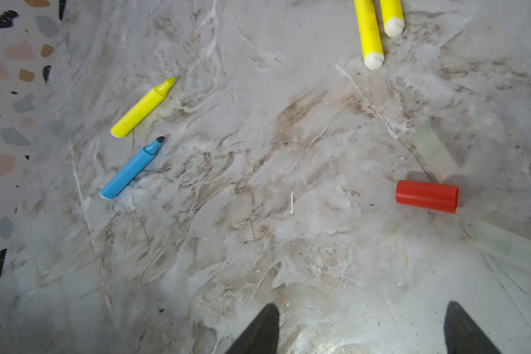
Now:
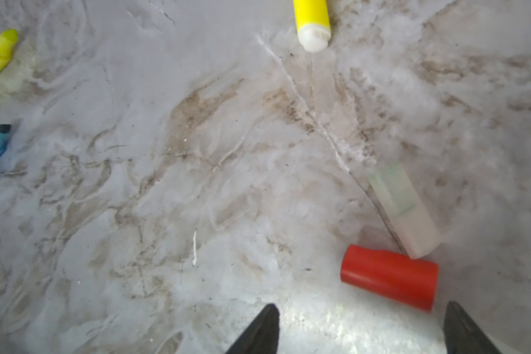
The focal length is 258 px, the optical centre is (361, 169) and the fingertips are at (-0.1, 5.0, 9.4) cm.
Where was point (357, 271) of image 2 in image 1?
[406, 193]
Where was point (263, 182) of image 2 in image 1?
[340, 152]
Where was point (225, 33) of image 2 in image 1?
[315, 65]
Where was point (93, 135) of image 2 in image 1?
[221, 138]
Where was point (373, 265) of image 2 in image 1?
[417, 188]
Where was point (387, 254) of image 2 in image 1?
[425, 183]
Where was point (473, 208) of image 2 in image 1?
[478, 151]
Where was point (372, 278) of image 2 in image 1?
[416, 195]
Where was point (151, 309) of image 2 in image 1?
[259, 249]
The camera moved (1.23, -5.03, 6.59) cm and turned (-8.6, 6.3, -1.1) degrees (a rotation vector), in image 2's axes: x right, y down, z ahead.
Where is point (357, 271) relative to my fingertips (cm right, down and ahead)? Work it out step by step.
Match in image 1: (406, 193)
Lens distortion: small
Without the rotation = (406, 193) rotated by (8.6, -6.3, 1.1) degrees = (377, 155)
Parallax in y = 155 − 271 = -116 px
Pixels from centre = 155 − 169 = -14 px
Depth = (focal length × move down − pixels from centre × move ahead) ÷ parallax = (258 × (-5.03) − (-14) × 6.59) ÷ (-116) = (-1297.74 − (-92.26)) ÷ (-116) = -1205.48 ÷ (-116) = 10.4 cm
Right of the camera ≈ -0.2 cm
Down from the camera ≈ 3.9 cm
From the fingertips = (right, down, depth) − fingertips = (-0.2, 3.9, 10.4) − (-0.1, 5.0, 9.4) = (-0.1, -1.1, 1.0) cm
Would closing now pinch that exact spot? maybe
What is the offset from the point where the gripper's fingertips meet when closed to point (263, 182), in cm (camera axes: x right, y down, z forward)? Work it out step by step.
Match in image 1: (340, 152)
Lens distortion: small
Without the rotation = (340, 152) rotated by (8.6, -6.3, 1.1) degrees = (311, 111)
Parallax in y = 111 − 182 = -71 px
Pixels from centre = 111 − 169 = -58 px
Depth = (focal length × move down − pixels from centre × move ahead) ÷ parallax = (258 × (-5.03) − (-58) × 6.59) ÷ (-71) = (-1297.74 − (-382.22)) ÷ (-71) = -915.52 ÷ (-71) = 12.9 cm
Right of the camera = (x − centre x) × depth ÷ focal length = (263 − 361) × 12.9 ÷ 258 = -4.9 cm
Down from the camera = (y − centre y) × depth ÷ focal length = (182 − 169) × 12.9 ÷ 258 = 0.7 cm
From the fingertips = (right, down, depth) − fingertips = (-4.9, 0.7, 12.9) − (-0.1, 5.0, 9.4) = (-4.8, -4.3, 3.5) cm
Would closing now pinch that exact spot? no
